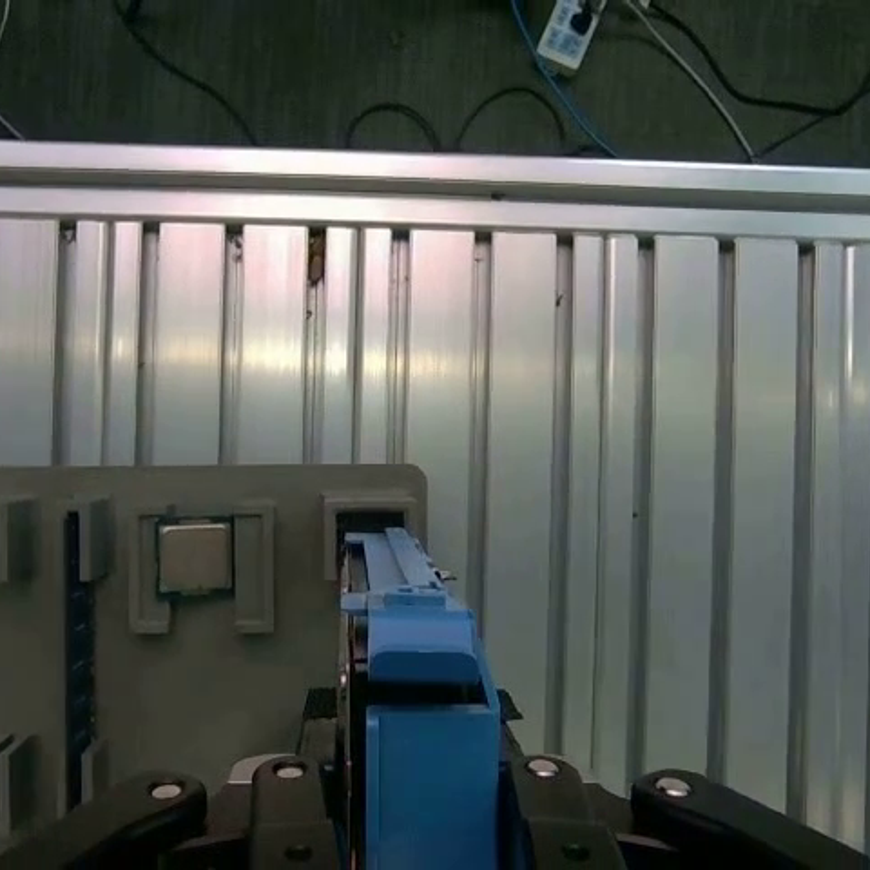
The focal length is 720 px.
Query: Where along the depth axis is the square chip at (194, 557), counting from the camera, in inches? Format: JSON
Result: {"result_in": 12.8}
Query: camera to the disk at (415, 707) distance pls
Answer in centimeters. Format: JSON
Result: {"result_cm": 11.7}
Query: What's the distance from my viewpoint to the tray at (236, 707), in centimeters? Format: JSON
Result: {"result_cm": 33.4}
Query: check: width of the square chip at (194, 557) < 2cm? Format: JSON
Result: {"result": false}
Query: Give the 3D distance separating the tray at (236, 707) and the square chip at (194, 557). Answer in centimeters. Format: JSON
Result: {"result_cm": 7.4}
